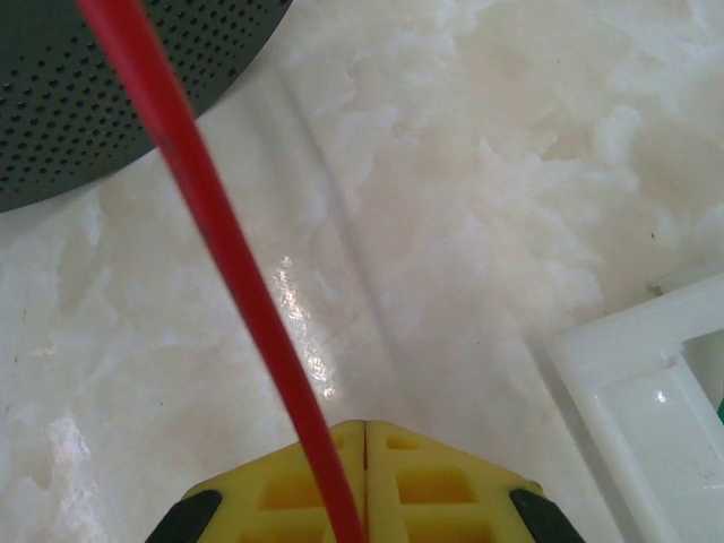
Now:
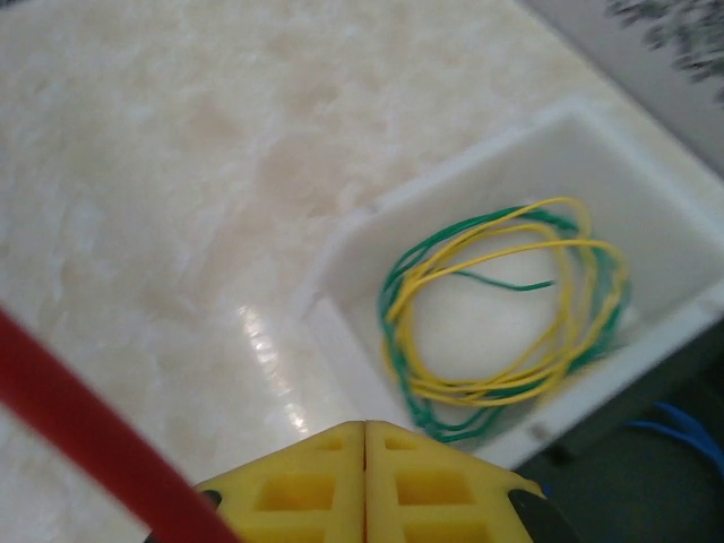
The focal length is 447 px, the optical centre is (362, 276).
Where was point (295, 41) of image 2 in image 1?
out of view
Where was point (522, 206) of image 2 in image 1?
out of view
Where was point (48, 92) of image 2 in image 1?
out of view
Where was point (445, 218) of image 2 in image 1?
out of view
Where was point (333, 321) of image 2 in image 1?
[696, 421]
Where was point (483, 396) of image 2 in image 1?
out of view
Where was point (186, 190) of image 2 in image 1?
[324, 72]
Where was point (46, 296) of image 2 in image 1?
[74, 233]
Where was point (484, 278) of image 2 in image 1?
out of view
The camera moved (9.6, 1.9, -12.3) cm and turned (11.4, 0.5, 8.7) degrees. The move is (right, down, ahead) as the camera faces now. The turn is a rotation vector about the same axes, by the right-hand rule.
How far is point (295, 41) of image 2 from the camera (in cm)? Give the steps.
Same point in image 1: out of view, so can't triangulate
Depth ≈ 35.5 cm
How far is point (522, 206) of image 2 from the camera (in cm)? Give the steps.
Same point in image 1: out of view, so can't triangulate
Depth ≈ 25.7 cm
